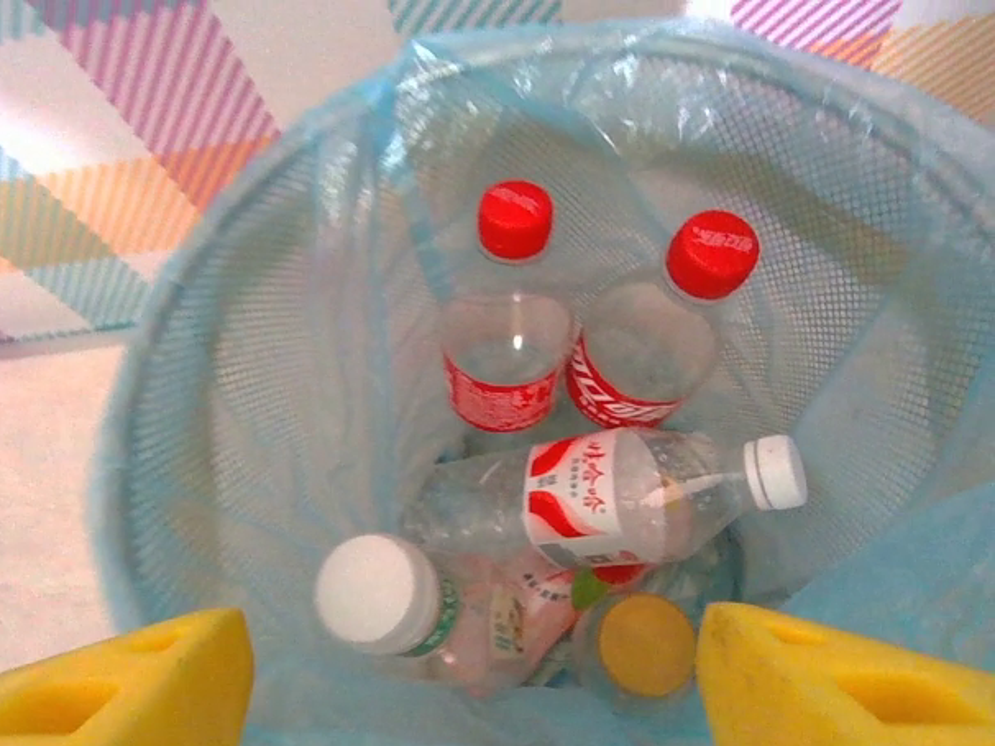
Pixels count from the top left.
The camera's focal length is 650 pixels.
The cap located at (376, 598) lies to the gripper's left.
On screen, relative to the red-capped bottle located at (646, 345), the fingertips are lower.
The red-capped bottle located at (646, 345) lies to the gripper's right.
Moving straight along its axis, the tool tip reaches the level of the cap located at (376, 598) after 4 inches.
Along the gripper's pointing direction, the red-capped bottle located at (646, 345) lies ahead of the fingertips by 8 inches.
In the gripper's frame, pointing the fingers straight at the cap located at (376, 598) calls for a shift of 1 inch left and 3 inches down.
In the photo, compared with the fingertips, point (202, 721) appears lower.
